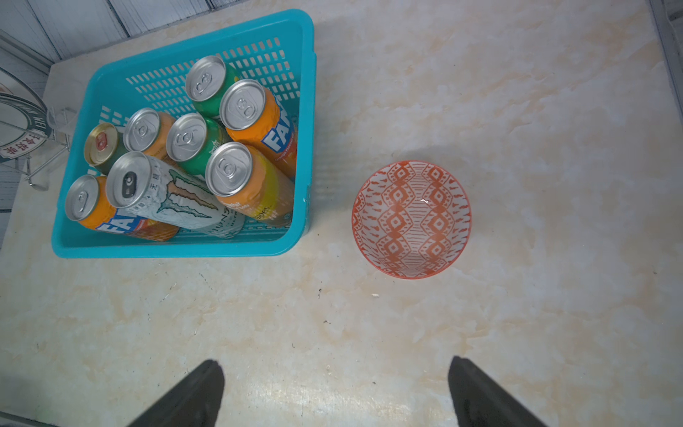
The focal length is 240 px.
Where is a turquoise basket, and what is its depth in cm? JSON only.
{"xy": [266, 46], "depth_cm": 29.8}
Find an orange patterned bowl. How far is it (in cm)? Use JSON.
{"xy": [411, 215], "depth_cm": 28.1}
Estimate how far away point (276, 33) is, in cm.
28.4
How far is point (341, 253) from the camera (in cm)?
30.8
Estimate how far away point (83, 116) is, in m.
0.329
